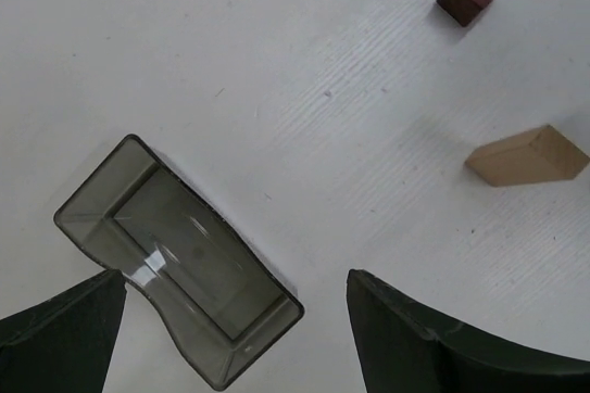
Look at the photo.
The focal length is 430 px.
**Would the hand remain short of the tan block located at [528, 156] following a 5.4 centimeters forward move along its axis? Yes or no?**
yes

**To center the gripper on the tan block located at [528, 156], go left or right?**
That's right.

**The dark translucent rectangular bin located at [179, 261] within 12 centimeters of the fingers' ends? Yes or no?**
no

